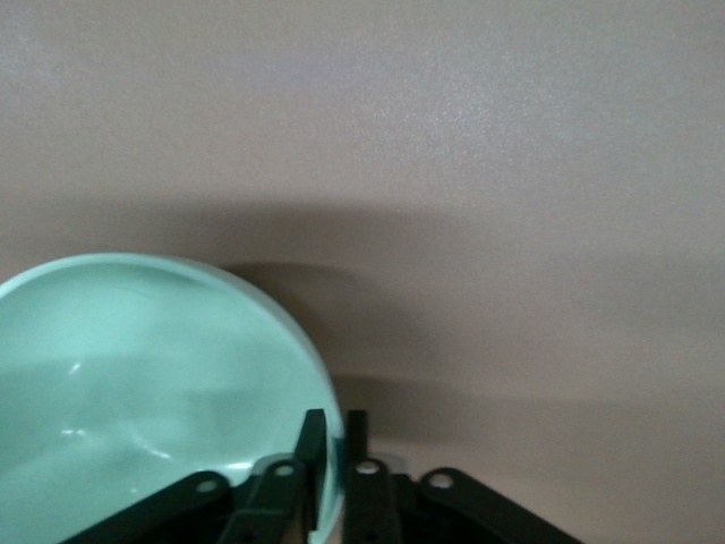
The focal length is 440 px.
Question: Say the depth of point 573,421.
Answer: roughly 0.188 m

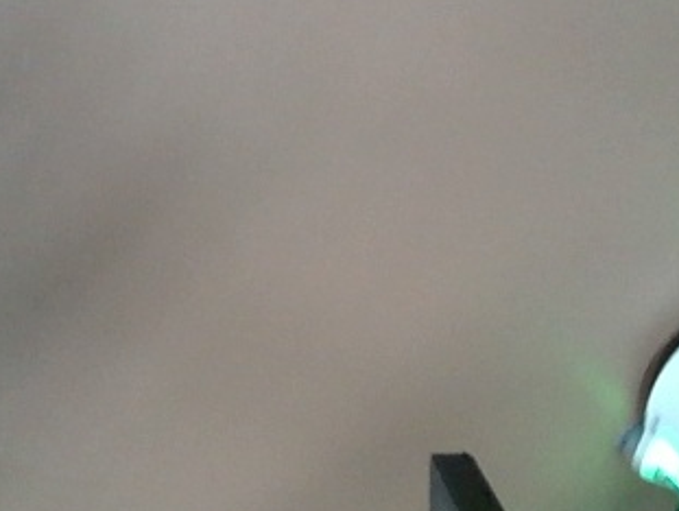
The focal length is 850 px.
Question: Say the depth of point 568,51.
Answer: roughly 0.472 m

